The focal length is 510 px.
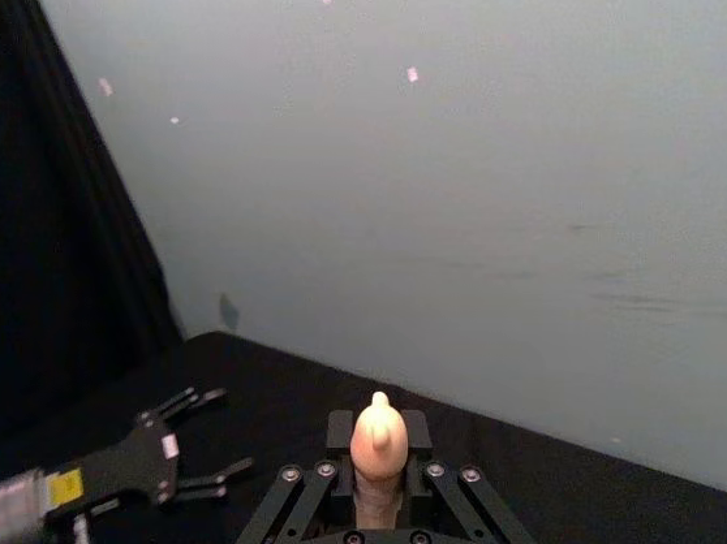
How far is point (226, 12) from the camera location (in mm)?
564

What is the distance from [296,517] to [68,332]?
97.0cm

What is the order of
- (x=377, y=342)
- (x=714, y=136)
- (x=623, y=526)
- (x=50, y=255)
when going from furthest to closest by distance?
(x=50, y=255) → (x=377, y=342) → (x=623, y=526) → (x=714, y=136)

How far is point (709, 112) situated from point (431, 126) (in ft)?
0.68

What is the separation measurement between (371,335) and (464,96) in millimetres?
321

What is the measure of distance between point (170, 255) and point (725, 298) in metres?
0.84

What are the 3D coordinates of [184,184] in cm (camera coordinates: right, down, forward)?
(-27.9, -13.7, 79.0)

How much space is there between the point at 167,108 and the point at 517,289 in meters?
0.56

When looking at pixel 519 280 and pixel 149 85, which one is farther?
pixel 149 85

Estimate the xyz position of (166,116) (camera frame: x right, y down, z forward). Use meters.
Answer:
(-0.290, -0.229, 0.741)

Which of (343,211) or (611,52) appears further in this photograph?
(343,211)

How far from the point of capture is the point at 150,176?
0.85 m

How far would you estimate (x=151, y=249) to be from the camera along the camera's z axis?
97.5cm

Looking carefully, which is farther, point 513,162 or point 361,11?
point 361,11

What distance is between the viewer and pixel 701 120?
0.32m

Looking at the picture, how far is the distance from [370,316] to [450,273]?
0.479ft

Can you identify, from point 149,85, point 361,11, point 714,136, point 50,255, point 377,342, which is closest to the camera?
point 714,136

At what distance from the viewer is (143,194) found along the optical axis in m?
0.90

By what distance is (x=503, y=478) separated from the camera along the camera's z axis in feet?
1.53

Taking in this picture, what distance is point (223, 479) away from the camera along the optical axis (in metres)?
0.39

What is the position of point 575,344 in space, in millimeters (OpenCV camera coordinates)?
(185, 63, 451)

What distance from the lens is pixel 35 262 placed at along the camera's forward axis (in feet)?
2.88

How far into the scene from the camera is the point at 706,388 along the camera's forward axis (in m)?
0.39
